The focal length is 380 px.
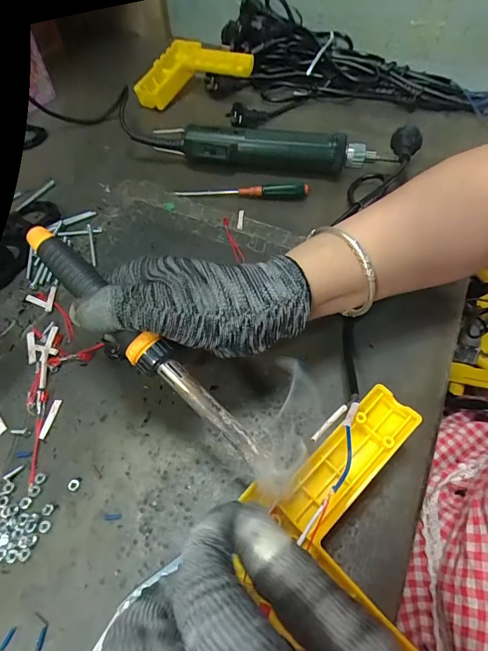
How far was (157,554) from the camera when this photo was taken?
9.12 inches

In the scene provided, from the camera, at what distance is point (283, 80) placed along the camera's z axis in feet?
1.916

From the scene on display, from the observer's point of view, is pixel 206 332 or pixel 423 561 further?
pixel 423 561

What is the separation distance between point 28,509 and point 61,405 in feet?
0.234

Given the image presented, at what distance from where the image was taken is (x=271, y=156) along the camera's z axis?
439 mm

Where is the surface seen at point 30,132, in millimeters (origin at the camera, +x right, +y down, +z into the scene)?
(-284, -256, 507)

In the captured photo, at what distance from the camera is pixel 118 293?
0.200 metres

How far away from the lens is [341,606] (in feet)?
0.432

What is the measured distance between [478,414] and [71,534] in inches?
14.97

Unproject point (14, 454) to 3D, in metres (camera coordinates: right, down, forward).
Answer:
(-0.160, 0.090, 0.266)

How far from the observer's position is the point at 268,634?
0.114 meters

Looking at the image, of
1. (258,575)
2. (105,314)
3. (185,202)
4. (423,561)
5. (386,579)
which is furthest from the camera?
(185,202)

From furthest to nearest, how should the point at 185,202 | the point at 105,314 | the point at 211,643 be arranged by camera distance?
the point at 185,202
the point at 105,314
the point at 211,643

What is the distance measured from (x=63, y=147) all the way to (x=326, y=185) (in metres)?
0.334

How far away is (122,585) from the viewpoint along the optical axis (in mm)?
222

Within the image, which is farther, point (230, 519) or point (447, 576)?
point (447, 576)

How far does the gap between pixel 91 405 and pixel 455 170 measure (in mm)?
310

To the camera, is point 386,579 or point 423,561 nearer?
point 386,579

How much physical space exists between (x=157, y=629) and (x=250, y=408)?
172mm

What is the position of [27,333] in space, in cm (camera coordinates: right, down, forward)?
(-18.4, 0.7, 32.3)

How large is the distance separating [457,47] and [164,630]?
2.386 feet

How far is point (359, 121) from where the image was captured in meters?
0.535

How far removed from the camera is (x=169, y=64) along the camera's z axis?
1.864 ft
